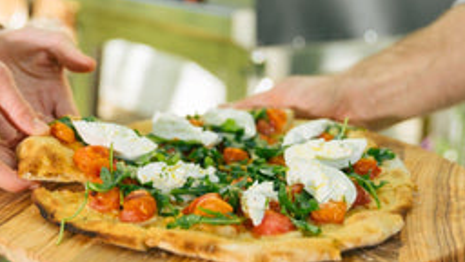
**Question:** hmm, the cherry tomato at (209, 206) or the pizza, which one is actually larger
Return JSON.
**Answer:** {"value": "pizza"}

**Question:** The pizza is how far from the camera, in mm? Return JSON.
**Answer:** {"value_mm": 1010}

